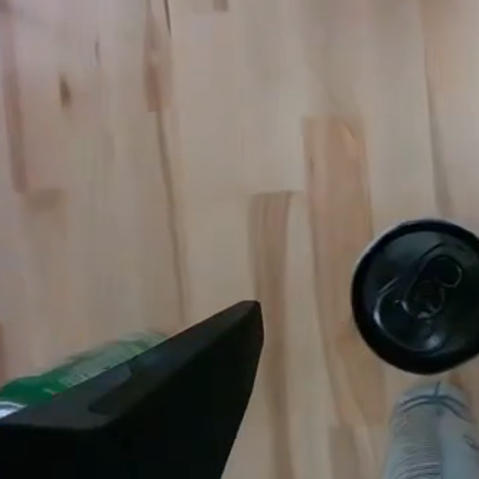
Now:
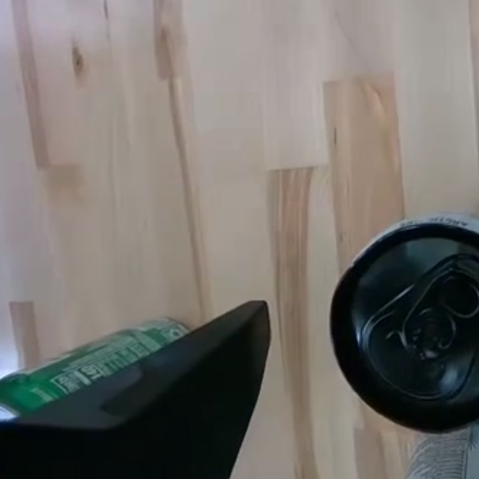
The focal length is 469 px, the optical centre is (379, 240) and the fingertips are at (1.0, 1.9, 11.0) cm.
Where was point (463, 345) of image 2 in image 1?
[449, 308]
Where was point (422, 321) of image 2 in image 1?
[418, 290]
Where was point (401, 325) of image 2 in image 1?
[404, 294]
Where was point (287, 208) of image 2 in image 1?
[268, 227]
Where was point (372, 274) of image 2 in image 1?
[381, 258]
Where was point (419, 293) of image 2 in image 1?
[417, 271]
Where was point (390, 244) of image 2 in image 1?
[394, 236]
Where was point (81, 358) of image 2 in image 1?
[81, 363]
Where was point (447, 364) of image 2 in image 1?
[440, 324]
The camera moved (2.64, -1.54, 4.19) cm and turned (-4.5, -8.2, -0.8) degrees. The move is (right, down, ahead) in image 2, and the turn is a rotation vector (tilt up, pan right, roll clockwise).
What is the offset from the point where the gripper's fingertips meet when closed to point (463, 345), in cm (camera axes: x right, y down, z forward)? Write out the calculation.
Match in image 1: (449, 308)
Lens distortion: small
With the camera's turn undone = (449, 308) rotated by (4.5, 8.2, 0.8) degrees = (518, 274)
Disparity in y = 274 - 345 = -71 px
Pixels from centre = 274 - 240 = 34 px
Depth = (focal length * move down - pixels from centre * move ahead) / disparity = (469 * (-1.54) - 34 * 4.19) / (-71) = (-722.26 - 142.46) / (-71) = -864.72 / (-71) = 12.2 cm
Right of the camera = (x - centre x) * depth / focal length = (463 - 379) * 12.2 / 469 = 2.2 cm
Down from the camera = (y - centre y) * depth / focal length = (345 - 240) * 12.2 / 469 = 2.7 cm
Offset = (right, down, depth) - fingertips = (2.2, 2.7, 12.2) - (1.0, 1.9, 11.0) = (1.2, 0.8, 1.2) cm
Between the fingers? maybe
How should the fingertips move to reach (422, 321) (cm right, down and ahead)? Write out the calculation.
Match in image 1: (418, 290)
Lens distortion: small
With the camera's turn undone = (418, 290) rotated by (4.5, 8.2, 0.8) degrees = (486, 255)
Disparity in y = 255 - 321 = -66 px
Pixels from centre = 255 - 240 = 15 px
Depth = (focal length * move down - pixels from centre * move ahead) / disparity = (469 * (-1.54) - 15 * 4.19) / (-66) = (-722.26 - 62.85) / (-66) = -785.11 / (-66) = 11.9 cm
Right of the camera = (x - centre x) * depth / focal length = (422 - 379) * 11.9 / 469 = 1.1 cm
Down from the camera = (y - centre y) * depth / focal length = (321 - 240) * 11.9 / 469 = 2.1 cm
Offset = (right, down, depth) - fingertips = (1.1, 2.1, 11.9) - (1.0, 1.9, 11.0) = (0.1, 0.2, 0.9) cm
Between the fingers? maybe
